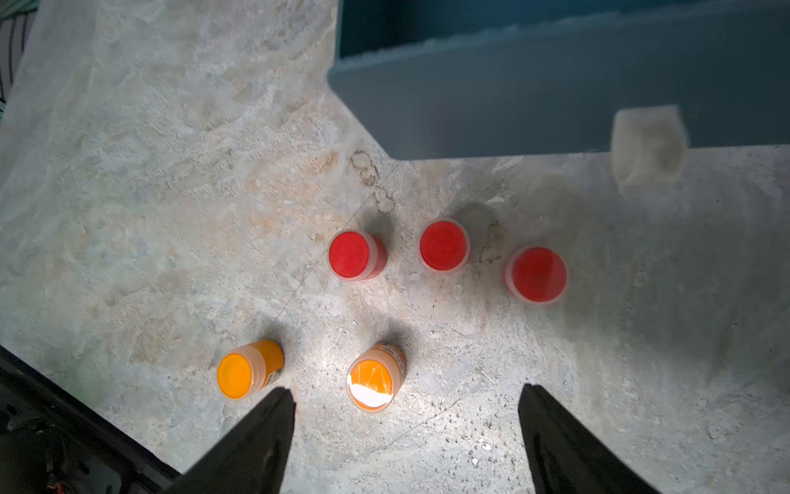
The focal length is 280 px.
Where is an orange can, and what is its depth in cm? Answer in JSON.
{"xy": [251, 366], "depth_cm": 19.5}
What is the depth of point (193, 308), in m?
0.250
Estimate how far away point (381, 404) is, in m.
0.170
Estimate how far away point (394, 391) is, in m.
0.173
